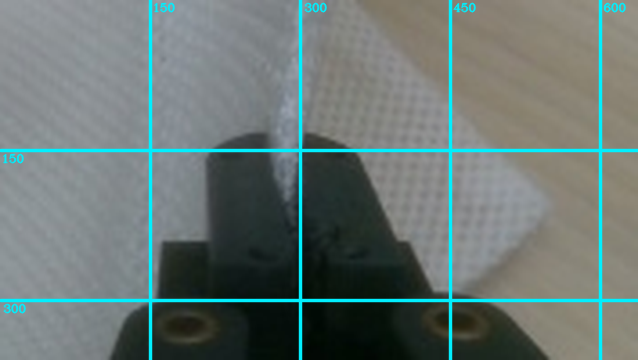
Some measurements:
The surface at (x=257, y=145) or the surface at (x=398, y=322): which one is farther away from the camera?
The surface at (x=257, y=145)
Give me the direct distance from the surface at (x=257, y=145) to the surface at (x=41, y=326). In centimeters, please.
10.7 cm
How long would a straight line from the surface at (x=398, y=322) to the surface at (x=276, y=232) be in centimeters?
1.9 cm
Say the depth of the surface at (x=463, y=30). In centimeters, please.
22.3 cm
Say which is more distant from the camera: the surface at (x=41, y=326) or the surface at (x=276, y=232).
The surface at (x=41, y=326)
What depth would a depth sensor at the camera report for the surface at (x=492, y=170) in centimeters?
21.0 cm
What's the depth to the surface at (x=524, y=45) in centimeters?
22.2 cm
